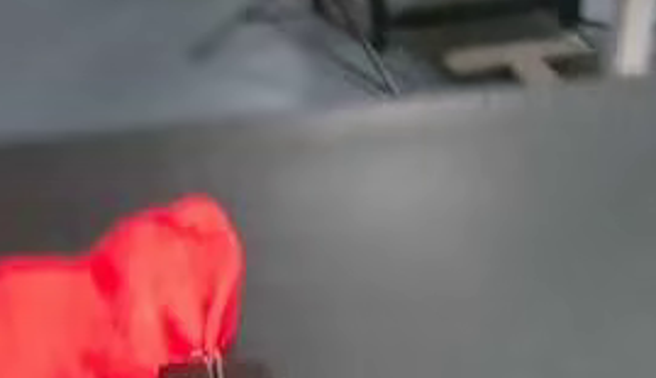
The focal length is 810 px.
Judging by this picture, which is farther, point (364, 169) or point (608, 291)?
point (364, 169)

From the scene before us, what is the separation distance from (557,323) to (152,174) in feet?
0.545

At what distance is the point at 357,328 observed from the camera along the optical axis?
10.19 inches

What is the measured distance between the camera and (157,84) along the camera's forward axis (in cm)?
212.6

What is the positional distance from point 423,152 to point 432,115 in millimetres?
29

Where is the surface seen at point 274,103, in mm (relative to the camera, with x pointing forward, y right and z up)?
(1975, -137, 209)

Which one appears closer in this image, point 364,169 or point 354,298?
point 354,298

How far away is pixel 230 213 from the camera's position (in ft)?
1.014

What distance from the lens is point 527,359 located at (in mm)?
248

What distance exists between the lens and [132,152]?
34.8 centimetres

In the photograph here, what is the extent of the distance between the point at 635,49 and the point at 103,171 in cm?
131.3

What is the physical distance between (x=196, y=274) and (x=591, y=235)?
0.438 ft

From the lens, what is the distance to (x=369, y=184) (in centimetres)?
32.0

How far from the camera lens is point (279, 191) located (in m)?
0.318

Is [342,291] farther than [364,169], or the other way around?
[364,169]

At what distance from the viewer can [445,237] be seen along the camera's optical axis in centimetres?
29.2

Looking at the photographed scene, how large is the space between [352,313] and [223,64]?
1.981 meters

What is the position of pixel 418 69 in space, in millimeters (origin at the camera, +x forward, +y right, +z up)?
(2041, 210, 293)

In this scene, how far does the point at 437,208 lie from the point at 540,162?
0.048 m

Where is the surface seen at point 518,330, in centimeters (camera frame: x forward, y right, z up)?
(25.6, 5.5, -4.2)

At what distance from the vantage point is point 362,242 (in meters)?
0.292
